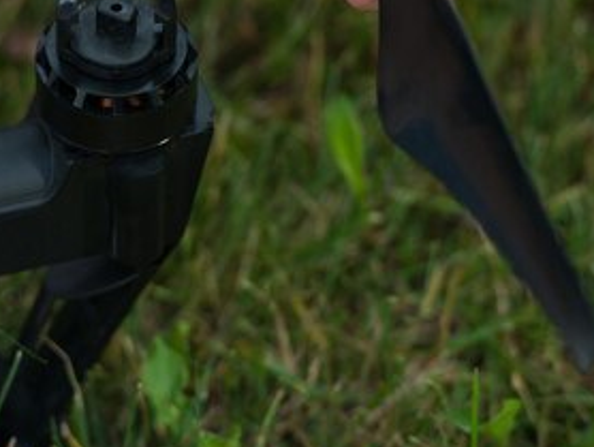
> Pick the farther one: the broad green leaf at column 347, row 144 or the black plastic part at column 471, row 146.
broad green leaf
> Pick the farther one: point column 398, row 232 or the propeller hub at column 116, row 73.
point column 398, row 232
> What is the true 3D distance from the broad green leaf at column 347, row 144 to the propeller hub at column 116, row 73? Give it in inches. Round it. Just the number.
10
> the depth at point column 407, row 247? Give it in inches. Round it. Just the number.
41
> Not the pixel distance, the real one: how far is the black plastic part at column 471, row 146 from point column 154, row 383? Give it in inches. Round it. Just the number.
8
